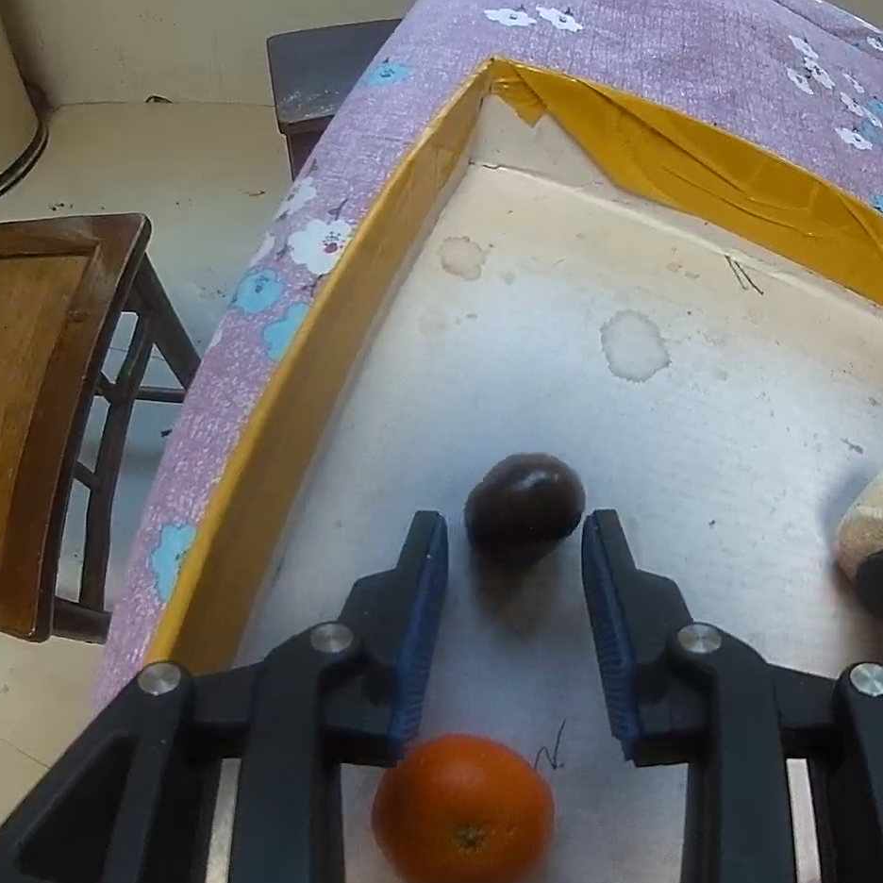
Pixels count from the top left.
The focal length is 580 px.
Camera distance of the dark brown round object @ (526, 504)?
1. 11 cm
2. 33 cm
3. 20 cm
1. 11 cm
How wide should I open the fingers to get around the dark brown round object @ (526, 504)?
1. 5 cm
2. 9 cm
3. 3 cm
3. 3 cm
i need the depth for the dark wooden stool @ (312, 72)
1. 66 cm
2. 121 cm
1. 66 cm
